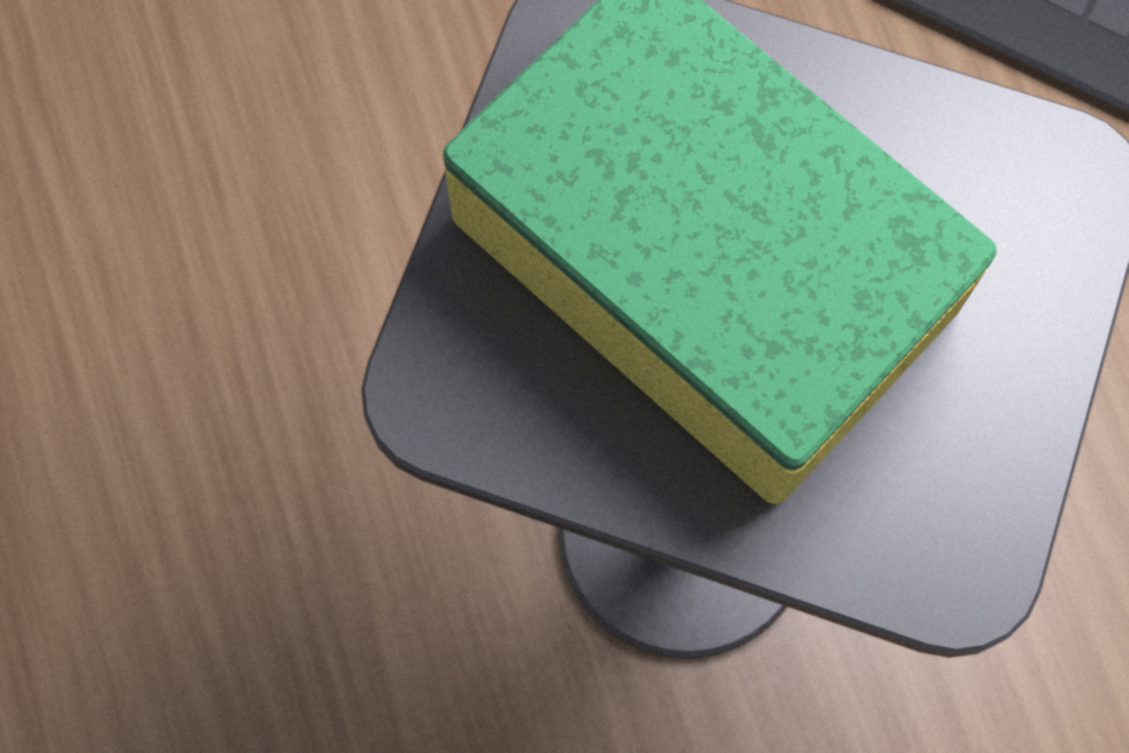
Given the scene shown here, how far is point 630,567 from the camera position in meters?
0.637

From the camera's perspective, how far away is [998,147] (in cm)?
40.4

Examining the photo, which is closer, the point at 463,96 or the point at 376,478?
the point at 376,478

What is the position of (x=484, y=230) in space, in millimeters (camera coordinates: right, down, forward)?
(-17, -31, 382)

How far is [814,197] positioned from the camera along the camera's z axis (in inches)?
14.22

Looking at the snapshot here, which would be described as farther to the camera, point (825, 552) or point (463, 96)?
point (463, 96)

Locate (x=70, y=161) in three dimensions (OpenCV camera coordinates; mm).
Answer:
(-193, -84, 692)

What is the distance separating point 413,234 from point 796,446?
36.0 centimetres

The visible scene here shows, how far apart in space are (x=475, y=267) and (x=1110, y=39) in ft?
1.295

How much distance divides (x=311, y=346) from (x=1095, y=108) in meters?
0.320

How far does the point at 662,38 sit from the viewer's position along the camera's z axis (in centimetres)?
37.2

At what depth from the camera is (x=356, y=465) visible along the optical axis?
656 mm

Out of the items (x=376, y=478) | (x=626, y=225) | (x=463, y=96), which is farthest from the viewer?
(x=463, y=96)

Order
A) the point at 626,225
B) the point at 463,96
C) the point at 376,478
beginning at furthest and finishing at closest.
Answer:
the point at 463,96 → the point at 376,478 → the point at 626,225

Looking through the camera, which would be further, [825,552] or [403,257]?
[403,257]

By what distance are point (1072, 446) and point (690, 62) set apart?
11.7 centimetres

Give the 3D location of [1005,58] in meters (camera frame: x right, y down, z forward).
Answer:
(0.174, -0.125, 0.698)

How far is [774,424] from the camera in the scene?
34.7 centimetres

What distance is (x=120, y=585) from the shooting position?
0.643 metres

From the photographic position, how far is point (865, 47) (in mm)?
412

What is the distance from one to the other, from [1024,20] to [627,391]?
38.0 cm

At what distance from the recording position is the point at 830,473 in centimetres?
38.2

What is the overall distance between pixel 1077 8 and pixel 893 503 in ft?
1.261
